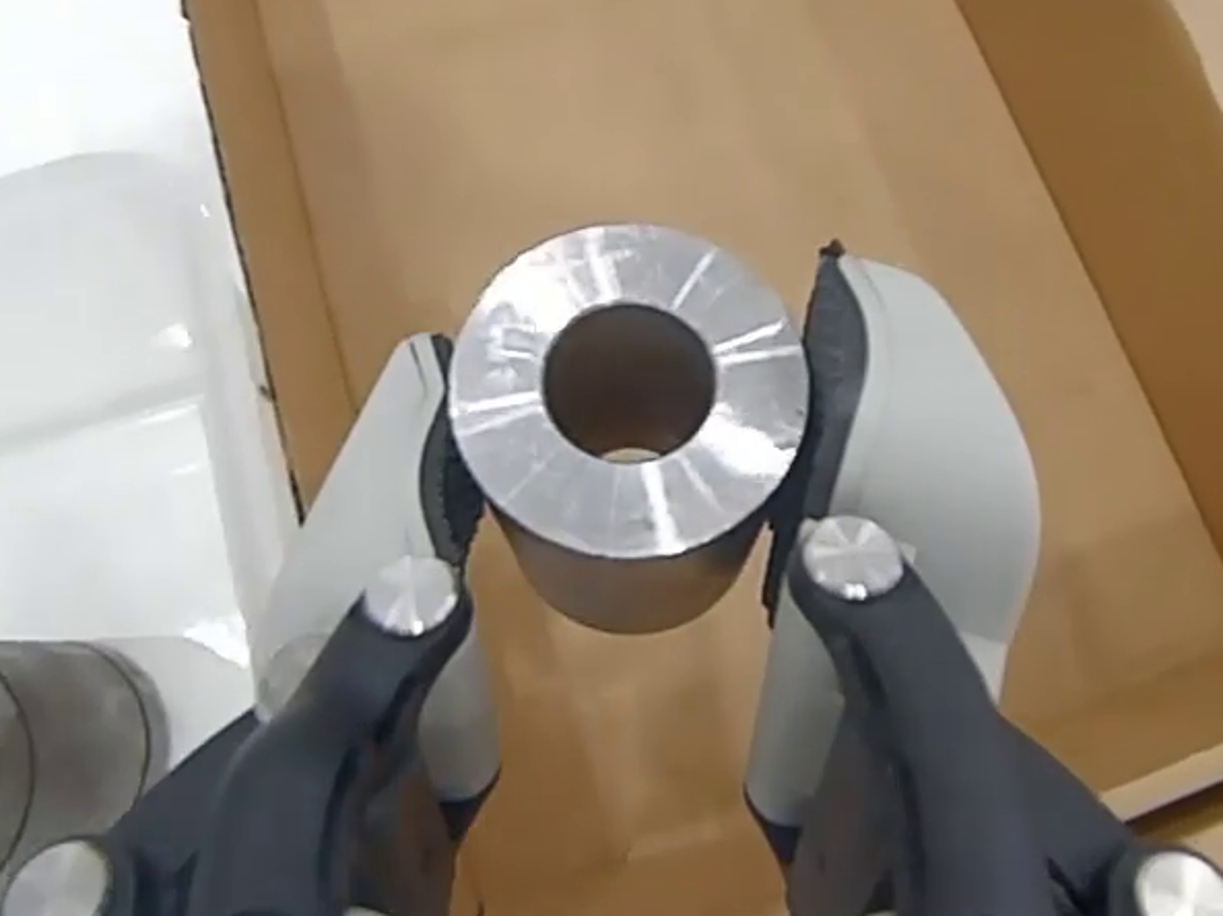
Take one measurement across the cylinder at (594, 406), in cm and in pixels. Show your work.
True size ≈ 3.8 cm
Edge pixels: (459, 340), (772, 494)
Apparent size = √((772 − 459)² + (494 − 340)²) = 349 px
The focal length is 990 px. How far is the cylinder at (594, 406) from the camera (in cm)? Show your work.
Distance from the camera = focal length × true size / apparent size = 990 × 3.8 / 349 = 10.8 cm
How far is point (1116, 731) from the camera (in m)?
0.205
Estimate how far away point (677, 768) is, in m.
0.230
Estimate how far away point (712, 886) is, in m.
0.191
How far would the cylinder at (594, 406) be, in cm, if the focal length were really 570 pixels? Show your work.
Distance from the camera = focal length × true size / apparent size = 570 × 3.8 / 349 = 6.2 cm
